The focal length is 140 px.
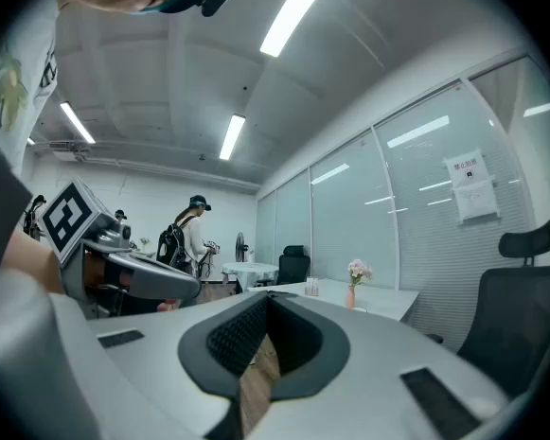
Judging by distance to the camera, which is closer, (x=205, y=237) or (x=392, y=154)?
(x=392, y=154)

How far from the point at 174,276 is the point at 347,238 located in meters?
1.66

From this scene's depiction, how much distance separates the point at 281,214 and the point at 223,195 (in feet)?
6.73

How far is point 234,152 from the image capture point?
3.42m

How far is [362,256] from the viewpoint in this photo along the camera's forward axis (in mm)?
1315

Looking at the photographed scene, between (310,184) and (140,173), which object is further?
(140,173)

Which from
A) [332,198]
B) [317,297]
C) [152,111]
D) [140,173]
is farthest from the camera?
[140,173]

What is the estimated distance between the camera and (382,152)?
1.18 metres

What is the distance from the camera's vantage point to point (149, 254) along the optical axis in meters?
2.66

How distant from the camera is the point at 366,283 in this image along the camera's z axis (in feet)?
3.99

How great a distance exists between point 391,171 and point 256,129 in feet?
9.25

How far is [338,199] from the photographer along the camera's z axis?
167.7cm

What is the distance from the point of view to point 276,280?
2.13 m

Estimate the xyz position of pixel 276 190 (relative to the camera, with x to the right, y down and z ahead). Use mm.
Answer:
(46, -664, 3182)

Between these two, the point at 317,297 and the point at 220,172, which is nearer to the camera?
the point at 317,297

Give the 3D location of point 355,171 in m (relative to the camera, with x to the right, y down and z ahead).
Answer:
(0.925, -0.547, 1.481)

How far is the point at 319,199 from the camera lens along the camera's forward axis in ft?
6.47

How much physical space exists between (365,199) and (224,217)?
3452 millimetres

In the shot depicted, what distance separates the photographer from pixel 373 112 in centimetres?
122.6

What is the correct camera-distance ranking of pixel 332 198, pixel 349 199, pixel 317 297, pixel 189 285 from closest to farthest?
1. pixel 189 285
2. pixel 317 297
3. pixel 349 199
4. pixel 332 198

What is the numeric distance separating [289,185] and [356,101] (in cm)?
177.9

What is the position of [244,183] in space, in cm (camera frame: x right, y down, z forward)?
(-82.9, -101.8, 379.5)

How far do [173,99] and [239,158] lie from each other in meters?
2.04
